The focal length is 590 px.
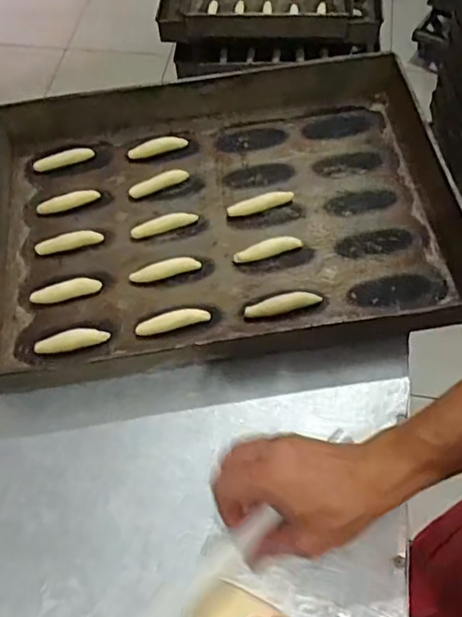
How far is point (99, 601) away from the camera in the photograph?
20.00 inches

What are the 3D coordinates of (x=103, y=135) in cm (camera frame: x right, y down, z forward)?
(-16.5, -22.3, 74.5)

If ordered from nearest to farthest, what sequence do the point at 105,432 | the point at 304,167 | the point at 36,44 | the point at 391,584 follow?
the point at 391,584 → the point at 105,432 → the point at 304,167 → the point at 36,44

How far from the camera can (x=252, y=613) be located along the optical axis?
494 mm

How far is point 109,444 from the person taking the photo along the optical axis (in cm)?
56.5

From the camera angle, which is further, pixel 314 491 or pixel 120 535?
pixel 120 535

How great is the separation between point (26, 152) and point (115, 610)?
0.535m

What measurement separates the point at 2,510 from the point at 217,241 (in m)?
0.347

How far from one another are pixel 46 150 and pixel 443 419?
0.570 meters

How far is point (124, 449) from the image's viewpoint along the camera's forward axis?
563 millimetres

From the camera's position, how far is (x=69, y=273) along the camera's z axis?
0.658 metres

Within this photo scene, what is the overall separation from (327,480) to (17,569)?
28.9cm

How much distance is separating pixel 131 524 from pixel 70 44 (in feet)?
6.212

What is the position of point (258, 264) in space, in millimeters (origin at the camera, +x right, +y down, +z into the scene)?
(31, -49, 654)

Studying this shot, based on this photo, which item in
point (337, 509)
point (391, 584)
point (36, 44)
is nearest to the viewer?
point (337, 509)

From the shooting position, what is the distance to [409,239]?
0.659 meters

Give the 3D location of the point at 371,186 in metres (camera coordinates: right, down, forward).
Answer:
(0.169, -0.147, 0.697)

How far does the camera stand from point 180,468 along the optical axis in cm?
55.3

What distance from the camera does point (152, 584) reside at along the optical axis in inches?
20.02

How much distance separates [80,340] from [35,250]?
0.452 ft

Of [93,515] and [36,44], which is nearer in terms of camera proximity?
[93,515]

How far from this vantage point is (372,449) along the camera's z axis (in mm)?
466

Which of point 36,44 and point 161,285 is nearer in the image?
point 161,285
